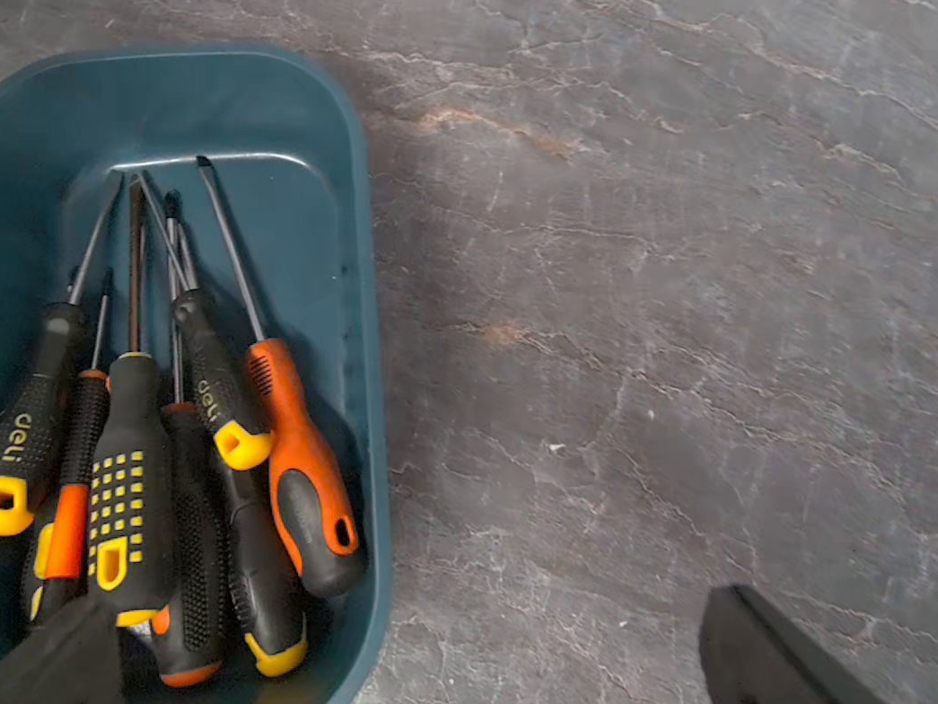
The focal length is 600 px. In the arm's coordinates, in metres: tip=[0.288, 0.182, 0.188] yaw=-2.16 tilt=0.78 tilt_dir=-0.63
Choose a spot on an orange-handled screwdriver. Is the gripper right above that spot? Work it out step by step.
Orange-handled screwdriver: at (303, 467)
Spot straight below the gripper: (402, 559)
Error right in the image ≈ -0.041 m
Error up in the image ≈ 0.034 m
Image right, in the arm's axes = (cos(yaw), sin(yaw)) = (cos(-2.16), sin(-2.16)) = (-0.556, -0.831)
Image up, in the arm's axes = (-sin(yaw), cos(yaw)) = (0.831, -0.556)
Move = error right × image right + error up × image up = -0.041 × (-0.556, -0.831) + 0.034 × (0.831, -0.556) = (0.051, 0.015) m
New position = tip + move = (0.288, 0.182) + (0.051, 0.015) = (0.339, 0.197) m
Distance to move = √(0.051² + 0.015²) = 0.053 m
Lined up (within 0.02 m)? 0.053 ≥ 0.02, so no
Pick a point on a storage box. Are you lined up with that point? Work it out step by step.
Storage box: at (155, 101)
Spot straight below the gripper: (402, 559)
Error right in the image ≈ -0.120 m
Error up in the image ≈ 0.189 m
Image right, in the arm's axes = (cos(yaw), sin(yaw)) = (cos(-2.16), sin(-2.16)) = (-0.556, -0.831)
Image up, in the arm's axes = (-sin(yaw), cos(yaw)) = (0.831, -0.556)
Move = error right × image right + error up × image up = -0.120 × (-0.556, -0.831) + 0.189 × (0.831, -0.556) = (0.224, -0.005) m
New position = tip + move = (0.288, 0.182) + (0.224, -0.005) = (0.512, 0.177) m
Distance to move = √(0.224² + (-0.005)²) = 0.224 m
Lined up (within 0.02 m)? 0.224 ≥ 0.02, so no
